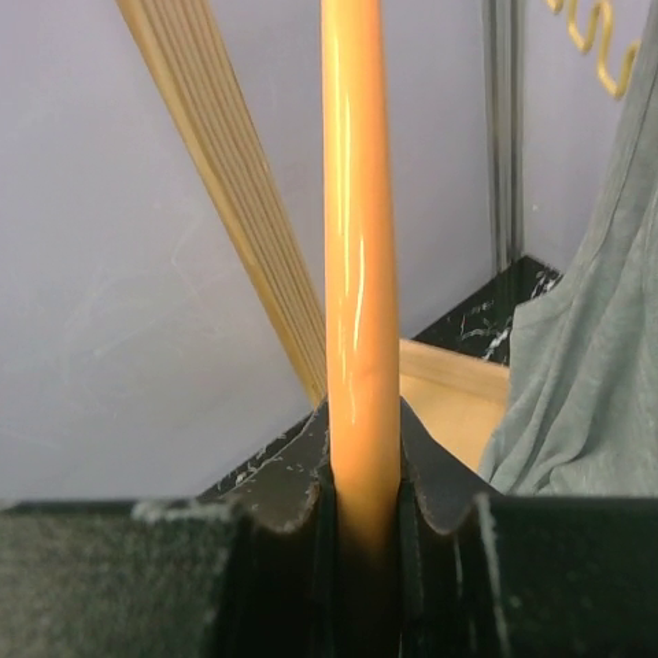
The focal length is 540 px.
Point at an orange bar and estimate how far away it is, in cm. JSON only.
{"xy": [361, 252], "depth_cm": 8.7}
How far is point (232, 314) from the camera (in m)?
0.531
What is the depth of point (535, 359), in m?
0.358
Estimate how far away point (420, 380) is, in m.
0.637
